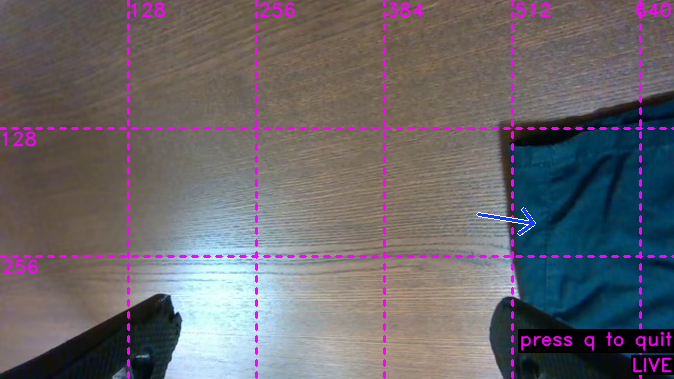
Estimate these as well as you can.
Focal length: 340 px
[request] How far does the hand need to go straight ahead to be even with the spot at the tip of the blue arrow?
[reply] 0.110 meters
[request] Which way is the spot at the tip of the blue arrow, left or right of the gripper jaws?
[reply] right
